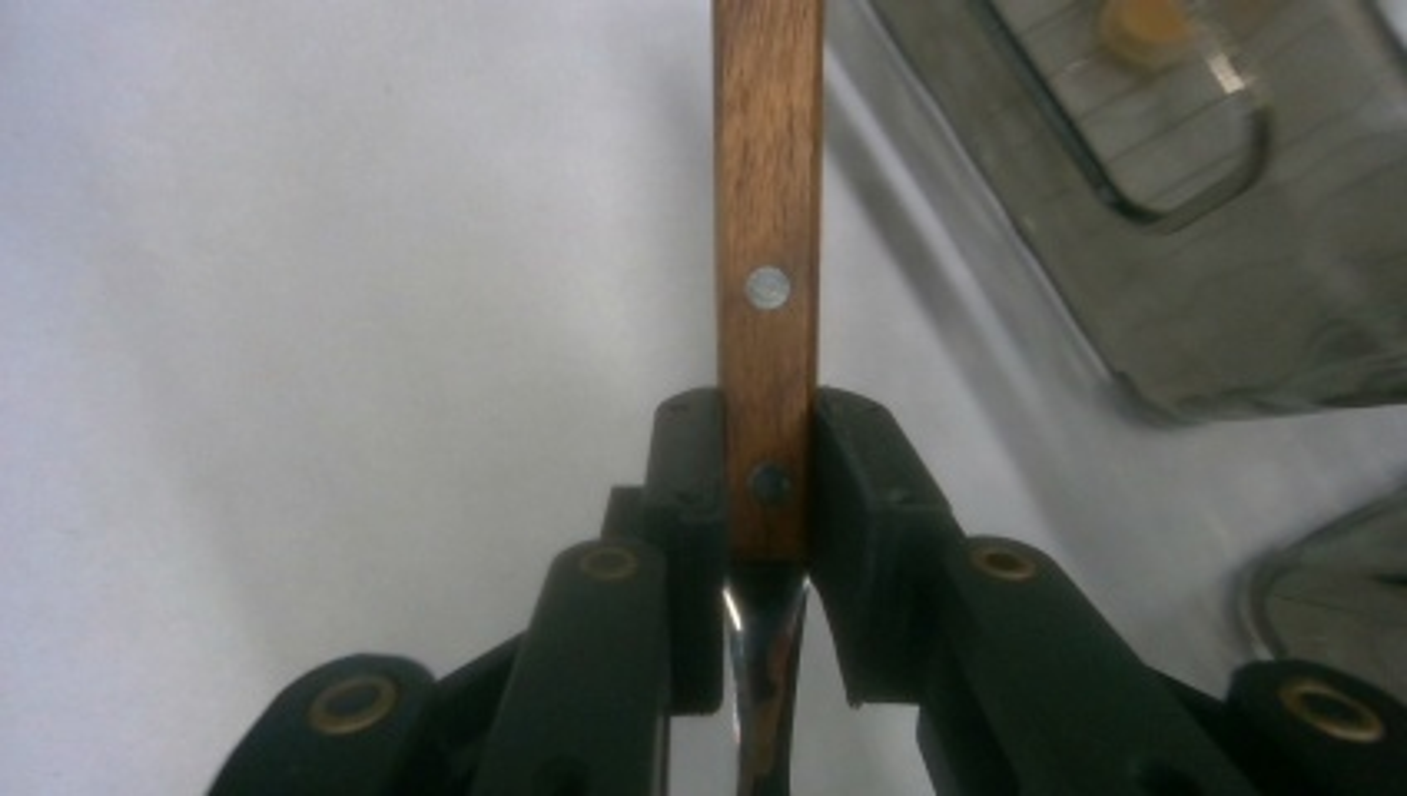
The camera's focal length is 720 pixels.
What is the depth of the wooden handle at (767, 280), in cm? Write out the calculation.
True size ≈ 1.1 cm
Edges: (718, 280), (814, 280)
Size in the image = 814 - 718 = 96 px
Depth = focal length * true size / size in the image = 720 * 1.1 / 96 = 8.3 cm
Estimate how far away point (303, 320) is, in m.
0.146
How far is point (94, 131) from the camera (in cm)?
15.3
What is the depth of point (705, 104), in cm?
14.7
